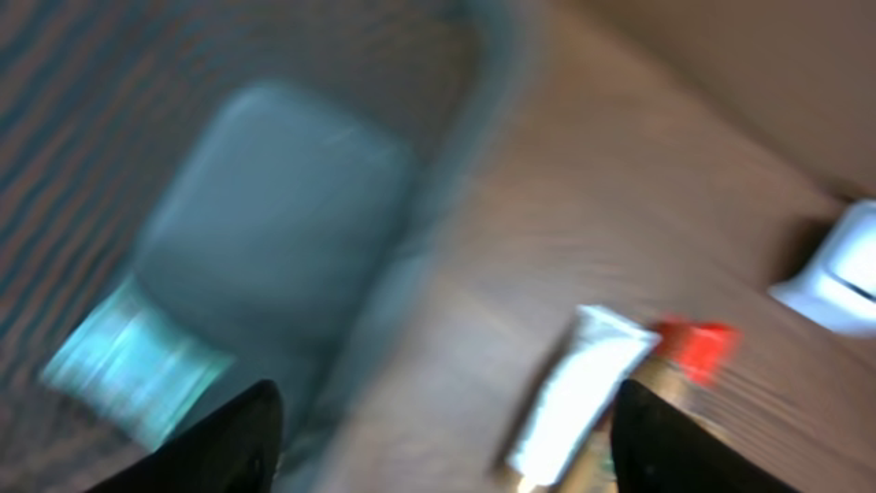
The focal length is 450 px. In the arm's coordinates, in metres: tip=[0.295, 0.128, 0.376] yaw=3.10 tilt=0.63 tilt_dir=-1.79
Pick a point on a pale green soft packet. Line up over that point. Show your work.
Pale green soft packet: pixel (129, 364)
Going straight down, the gripper lands at: (394, 337)
Gap right in the picture ≈ -0.244 m
Gap up in the picture ≈ -0.025 m
Picture right, in the arm's axes = (cos(yaw), sin(yaw)) = (cos(3.10), sin(3.10)) = (-0.999, 0.042)
Picture up, in the arm's axes = (-sin(yaw), cos(yaw)) = (-0.042, -0.999)
Move = gap right × picture right + gap up × picture up = -0.244 × (-0.999, 0.042) + (-0.025) × (-0.042, -0.999) = (0.245, 0.015) m
Goal = tip + move = (0.295, 0.128) + (0.245, 0.015) = (0.540, 0.143) m
Length of the move = √(0.245² + 0.015²) = 0.245 m
Lined up before moving (within 0.02 m)? 0.245 ≥ 0.02, so no
